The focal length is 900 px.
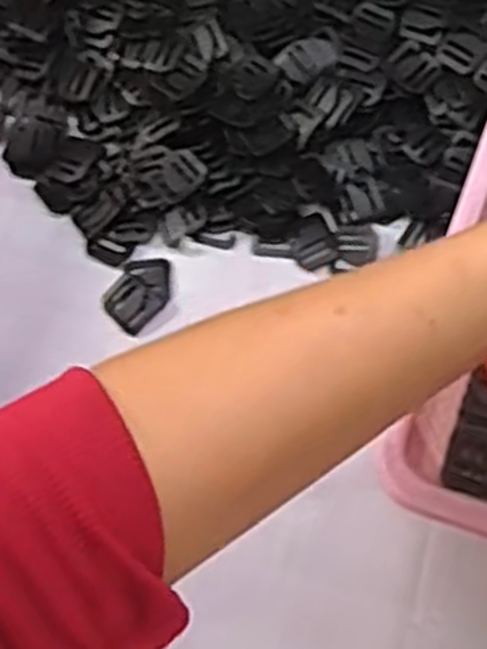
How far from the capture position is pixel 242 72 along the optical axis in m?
0.60

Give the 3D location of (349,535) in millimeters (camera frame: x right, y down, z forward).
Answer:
(61, 119, 516)

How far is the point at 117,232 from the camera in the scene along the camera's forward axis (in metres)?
0.60

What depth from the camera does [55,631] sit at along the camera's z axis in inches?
10.04

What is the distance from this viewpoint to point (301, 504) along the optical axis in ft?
1.72

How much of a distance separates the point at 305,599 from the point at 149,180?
0.28 meters

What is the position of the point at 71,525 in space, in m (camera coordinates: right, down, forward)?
(-0.044, 0.052, 0.245)

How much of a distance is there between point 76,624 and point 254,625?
0.28 m

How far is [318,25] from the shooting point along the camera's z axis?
60.3 cm

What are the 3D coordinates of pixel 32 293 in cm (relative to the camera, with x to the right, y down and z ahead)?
(-13.2, -2.1, 59.7)

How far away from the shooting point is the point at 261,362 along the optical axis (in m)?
0.26

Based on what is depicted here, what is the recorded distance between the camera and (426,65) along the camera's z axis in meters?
0.58

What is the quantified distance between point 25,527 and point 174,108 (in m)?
0.41

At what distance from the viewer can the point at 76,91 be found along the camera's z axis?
0.63 m

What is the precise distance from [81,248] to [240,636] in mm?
260

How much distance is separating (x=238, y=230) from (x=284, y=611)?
0.768 feet

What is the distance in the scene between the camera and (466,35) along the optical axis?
57.8cm

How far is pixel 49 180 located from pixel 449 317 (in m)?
0.41
